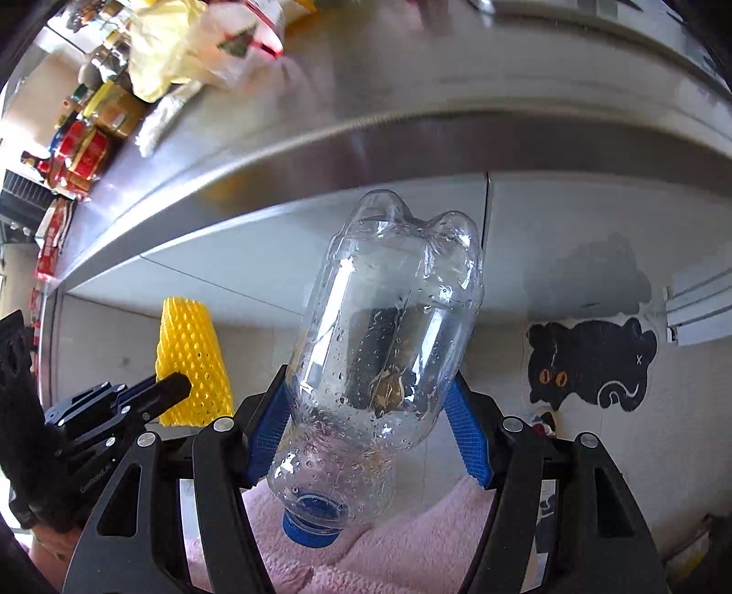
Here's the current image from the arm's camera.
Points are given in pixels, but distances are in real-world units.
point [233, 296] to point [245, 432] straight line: 46.8 cm
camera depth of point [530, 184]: 13.5 cm
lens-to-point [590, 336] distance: 66.4 cm
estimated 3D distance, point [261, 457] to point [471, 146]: 12.9 cm
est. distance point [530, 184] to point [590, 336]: 82.1 cm
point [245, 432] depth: 7.2 cm
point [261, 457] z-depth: 7.1 cm
